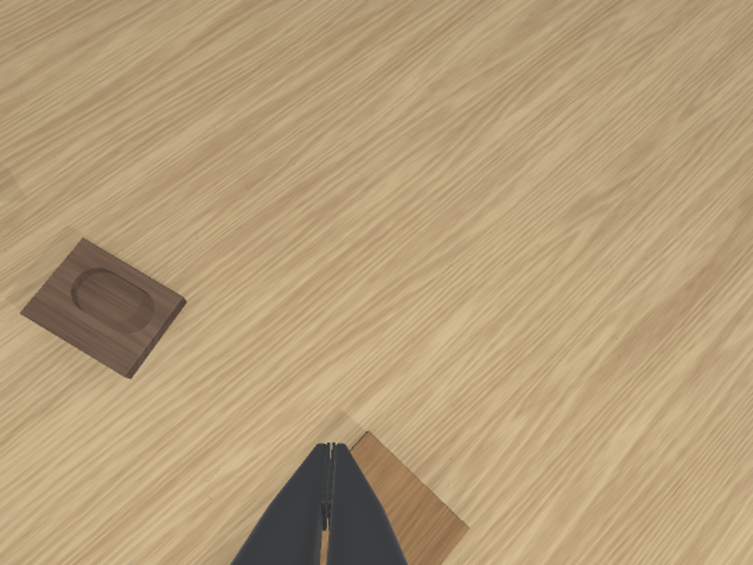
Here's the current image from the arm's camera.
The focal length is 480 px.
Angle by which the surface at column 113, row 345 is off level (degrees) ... 0
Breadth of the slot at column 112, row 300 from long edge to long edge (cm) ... 2.7
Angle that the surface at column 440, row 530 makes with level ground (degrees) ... 0
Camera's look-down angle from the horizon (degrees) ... 69
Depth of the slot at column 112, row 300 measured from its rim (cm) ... 0.7
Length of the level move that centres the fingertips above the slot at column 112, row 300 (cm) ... 14.6
